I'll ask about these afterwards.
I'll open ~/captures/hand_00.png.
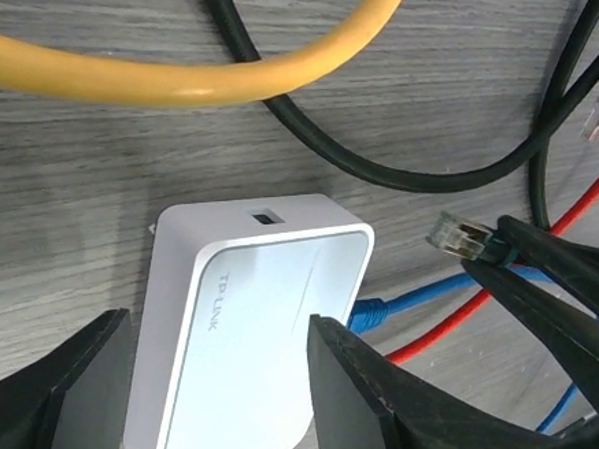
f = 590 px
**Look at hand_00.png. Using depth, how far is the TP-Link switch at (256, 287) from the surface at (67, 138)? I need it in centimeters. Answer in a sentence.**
My estimate is 6.7cm.

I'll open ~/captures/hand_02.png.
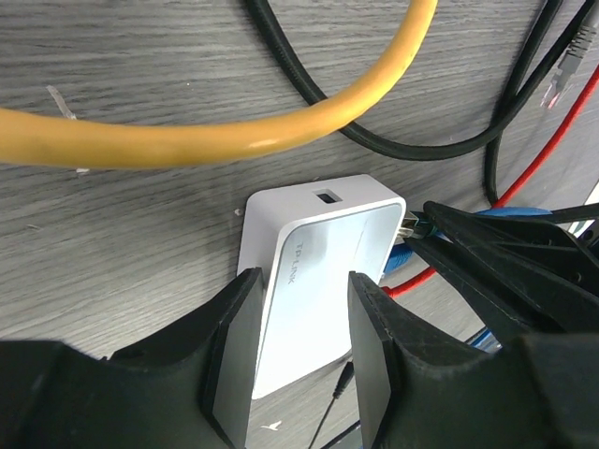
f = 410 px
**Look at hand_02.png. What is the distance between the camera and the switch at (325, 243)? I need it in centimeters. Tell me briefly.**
15.4cm from the camera.

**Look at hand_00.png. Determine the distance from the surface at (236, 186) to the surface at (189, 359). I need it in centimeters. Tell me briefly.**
Just about 5.3cm.

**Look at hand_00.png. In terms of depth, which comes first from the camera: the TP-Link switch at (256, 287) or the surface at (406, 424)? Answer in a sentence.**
The surface at (406, 424) is closest.

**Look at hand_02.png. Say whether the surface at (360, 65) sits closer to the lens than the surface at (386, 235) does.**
Yes

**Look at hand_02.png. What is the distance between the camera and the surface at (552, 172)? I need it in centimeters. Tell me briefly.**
Roughly 34.2cm.

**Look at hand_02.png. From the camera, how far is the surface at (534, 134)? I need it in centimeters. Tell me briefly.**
27.7cm, roughly.

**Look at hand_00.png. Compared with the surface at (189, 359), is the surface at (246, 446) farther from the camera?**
Yes

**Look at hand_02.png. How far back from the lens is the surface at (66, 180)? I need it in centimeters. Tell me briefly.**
Estimated at 11.0cm.

